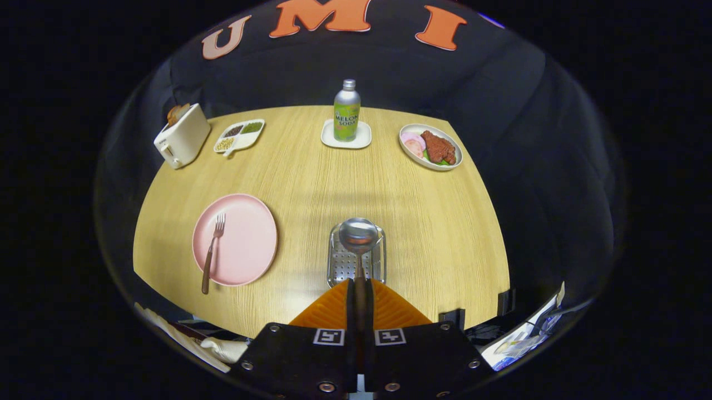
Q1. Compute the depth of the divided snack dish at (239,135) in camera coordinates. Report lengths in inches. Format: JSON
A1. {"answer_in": 15.6}

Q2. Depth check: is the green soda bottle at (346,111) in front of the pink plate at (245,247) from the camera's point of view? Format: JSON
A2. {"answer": false}

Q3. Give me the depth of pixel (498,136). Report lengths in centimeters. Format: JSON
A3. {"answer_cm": 59.8}

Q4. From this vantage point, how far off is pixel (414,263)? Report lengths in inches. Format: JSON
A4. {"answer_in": 11.8}

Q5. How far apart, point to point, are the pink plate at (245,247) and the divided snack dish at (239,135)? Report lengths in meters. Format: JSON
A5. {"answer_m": 0.364}

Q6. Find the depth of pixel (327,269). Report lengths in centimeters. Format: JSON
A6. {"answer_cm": 27.2}

